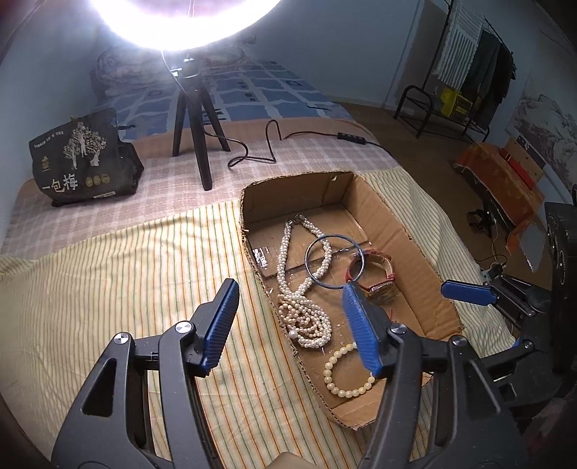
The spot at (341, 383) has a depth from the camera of 18 cm.
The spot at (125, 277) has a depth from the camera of 22 cm.
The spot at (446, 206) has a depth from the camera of 99 cm.
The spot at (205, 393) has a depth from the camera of 16 cm.
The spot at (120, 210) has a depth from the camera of 28 cm.
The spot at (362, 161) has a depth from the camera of 44 cm.
